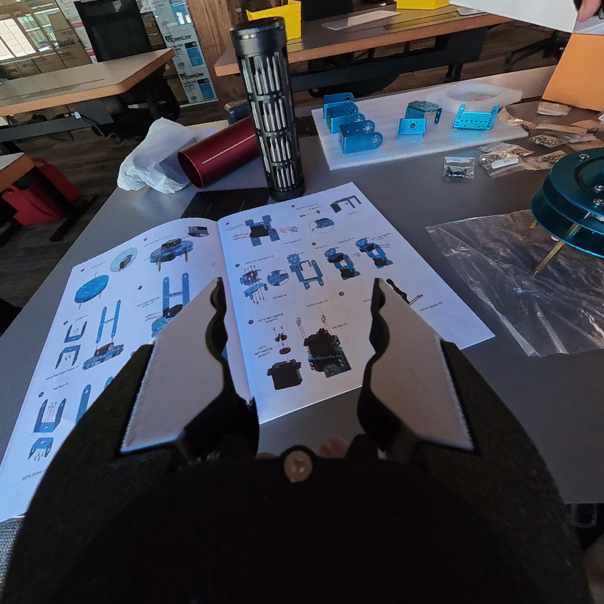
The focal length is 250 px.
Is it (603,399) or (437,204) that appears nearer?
(603,399)

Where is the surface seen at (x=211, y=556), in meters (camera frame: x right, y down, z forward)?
(-0.014, 0.041, 0.040)

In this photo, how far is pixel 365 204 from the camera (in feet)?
1.14

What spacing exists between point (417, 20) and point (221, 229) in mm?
1355

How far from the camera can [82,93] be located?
3.554ft

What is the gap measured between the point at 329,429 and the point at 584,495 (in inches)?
6.03

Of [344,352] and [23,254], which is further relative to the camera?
[23,254]

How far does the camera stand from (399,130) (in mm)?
444

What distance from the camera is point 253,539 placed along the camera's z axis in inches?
1.66

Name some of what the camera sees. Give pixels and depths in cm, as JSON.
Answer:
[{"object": "open instruction booklet", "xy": [293, 261], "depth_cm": 29.7}, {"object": "upright black bit holder", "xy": [271, 108], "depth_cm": 29.0}, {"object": "grey tabletop", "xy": [541, 403], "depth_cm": 18.1}]

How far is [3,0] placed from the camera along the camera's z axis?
274.8 centimetres

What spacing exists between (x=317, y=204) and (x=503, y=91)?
1.458ft

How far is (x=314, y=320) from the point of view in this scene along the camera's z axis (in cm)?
24.6

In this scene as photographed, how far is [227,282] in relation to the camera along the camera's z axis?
286 mm

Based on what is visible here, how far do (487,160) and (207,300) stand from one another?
1.479 ft

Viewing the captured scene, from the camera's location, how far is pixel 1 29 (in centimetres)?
290.3

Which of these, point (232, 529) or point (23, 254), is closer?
point (232, 529)

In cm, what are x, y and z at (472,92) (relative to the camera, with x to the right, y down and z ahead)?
(34.4, -42.2, 51.0)
